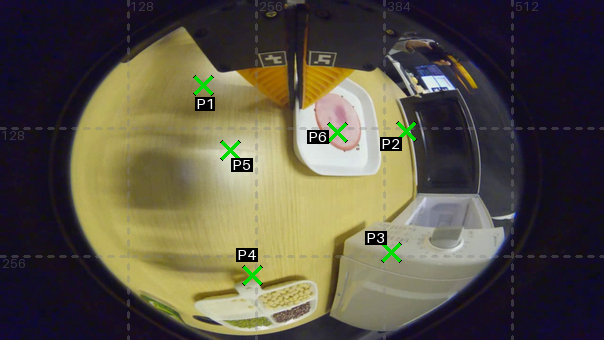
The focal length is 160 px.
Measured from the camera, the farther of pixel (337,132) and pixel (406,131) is pixel (406,131).
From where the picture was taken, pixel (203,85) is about 10 centimetres away.
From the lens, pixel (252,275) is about 11 centimetres away.
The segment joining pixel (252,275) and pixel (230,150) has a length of 14 centimetres.
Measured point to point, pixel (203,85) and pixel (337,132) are 16 centimetres apart.
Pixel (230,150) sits 11 centimetres from the camera.
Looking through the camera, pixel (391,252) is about 10 centimetres away.
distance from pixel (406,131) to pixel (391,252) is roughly 44 centimetres
